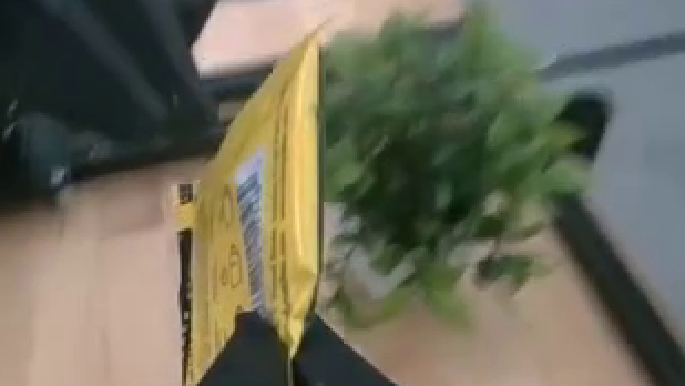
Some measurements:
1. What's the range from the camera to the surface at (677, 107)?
about 191.5cm
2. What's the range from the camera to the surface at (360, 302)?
about 37.6cm
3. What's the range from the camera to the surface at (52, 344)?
about 41.3cm
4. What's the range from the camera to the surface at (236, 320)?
about 10.8cm
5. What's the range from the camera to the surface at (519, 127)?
about 35.3cm
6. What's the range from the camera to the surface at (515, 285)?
about 38.6cm
